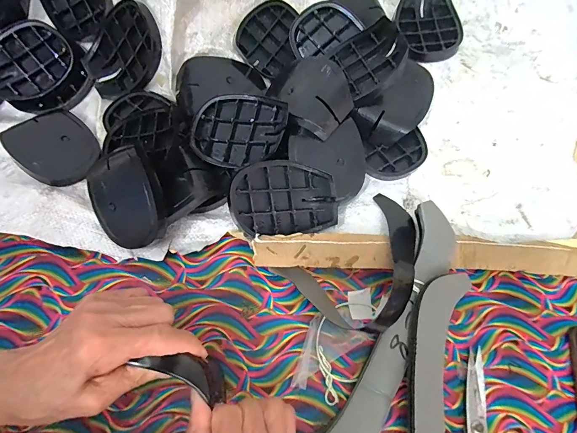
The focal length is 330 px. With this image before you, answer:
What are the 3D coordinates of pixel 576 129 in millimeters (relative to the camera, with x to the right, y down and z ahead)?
(375, -114, 433)

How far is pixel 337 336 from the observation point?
0.346 m

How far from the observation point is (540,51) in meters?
0.464

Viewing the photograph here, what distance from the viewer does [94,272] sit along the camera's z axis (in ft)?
1.199

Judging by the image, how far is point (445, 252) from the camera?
0.366m

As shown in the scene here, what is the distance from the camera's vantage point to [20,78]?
0.446 metres

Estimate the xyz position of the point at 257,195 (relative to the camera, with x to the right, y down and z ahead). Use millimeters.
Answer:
(-36, -24, 377)

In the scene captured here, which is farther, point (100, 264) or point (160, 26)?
point (160, 26)

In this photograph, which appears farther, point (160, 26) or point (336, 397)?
point (160, 26)

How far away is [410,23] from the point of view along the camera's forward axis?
1.561 ft

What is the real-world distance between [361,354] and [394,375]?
36 millimetres

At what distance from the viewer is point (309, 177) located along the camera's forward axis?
38.7cm

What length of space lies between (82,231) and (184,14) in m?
0.296

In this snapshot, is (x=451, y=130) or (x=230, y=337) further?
(x=451, y=130)

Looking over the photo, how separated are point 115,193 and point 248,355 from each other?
22.2cm

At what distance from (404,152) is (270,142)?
175 mm

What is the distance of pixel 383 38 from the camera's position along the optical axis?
1.314 feet

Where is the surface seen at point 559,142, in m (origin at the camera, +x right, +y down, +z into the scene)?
(0.352, -0.096, 0.433)

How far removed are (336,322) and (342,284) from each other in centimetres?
4.1

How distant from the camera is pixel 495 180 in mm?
425

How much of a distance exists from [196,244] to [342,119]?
0.731ft

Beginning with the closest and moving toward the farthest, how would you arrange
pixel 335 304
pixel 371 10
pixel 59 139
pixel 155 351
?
pixel 155 351 < pixel 335 304 < pixel 59 139 < pixel 371 10

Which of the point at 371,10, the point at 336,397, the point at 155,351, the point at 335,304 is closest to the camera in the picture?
the point at 155,351
